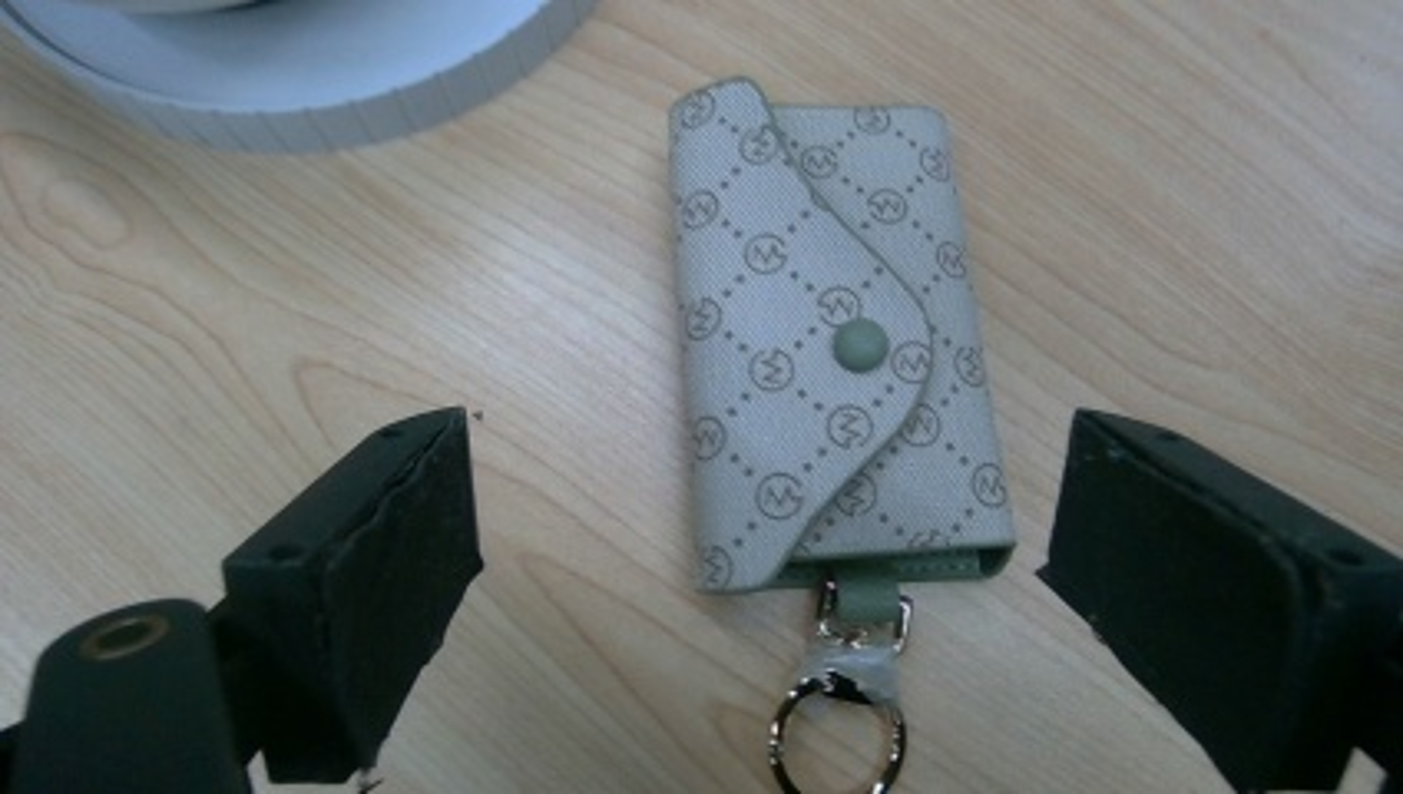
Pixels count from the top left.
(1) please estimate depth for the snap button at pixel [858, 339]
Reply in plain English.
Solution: The snap button at pixel [858, 339] lies at roughly 13.5 cm from the camera.
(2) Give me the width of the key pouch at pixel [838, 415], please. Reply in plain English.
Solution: The width of the key pouch at pixel [838, 415] is 6.0 cm.
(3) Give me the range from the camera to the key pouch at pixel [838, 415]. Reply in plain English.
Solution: Along the camera's viewing axis, the key pouch at pixel [838, 415] is 13.3 cm out.
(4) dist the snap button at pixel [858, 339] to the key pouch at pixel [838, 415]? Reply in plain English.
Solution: A string stretched from the snap button at pixel [858, 339] to the key pouch at pixel [838, 415] would measure 1.5 cm.
